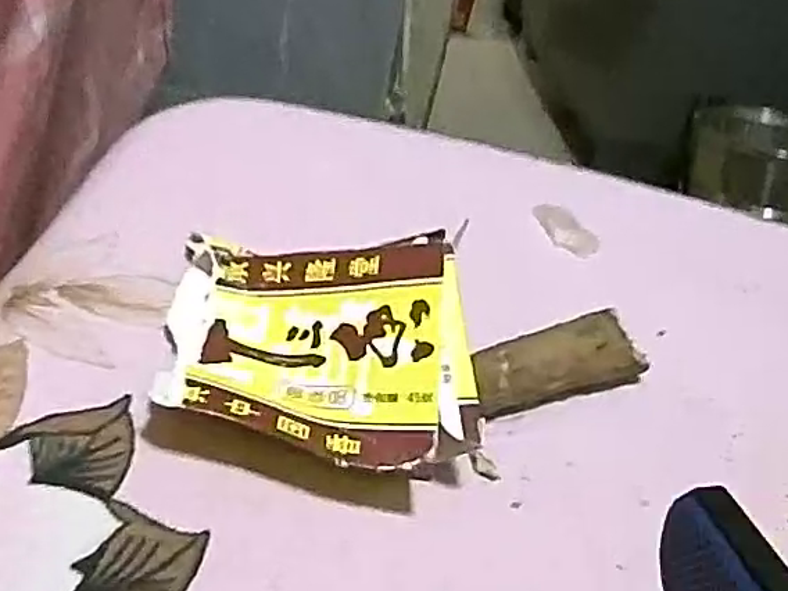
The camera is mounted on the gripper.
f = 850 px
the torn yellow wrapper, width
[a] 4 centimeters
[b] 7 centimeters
[b] 7 centimeters
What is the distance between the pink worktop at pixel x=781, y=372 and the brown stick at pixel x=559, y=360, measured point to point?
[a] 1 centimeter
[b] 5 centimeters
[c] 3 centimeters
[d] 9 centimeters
[d] 9 centimeters
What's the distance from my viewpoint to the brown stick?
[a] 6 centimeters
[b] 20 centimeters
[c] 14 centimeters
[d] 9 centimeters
[b] 20 centimeters
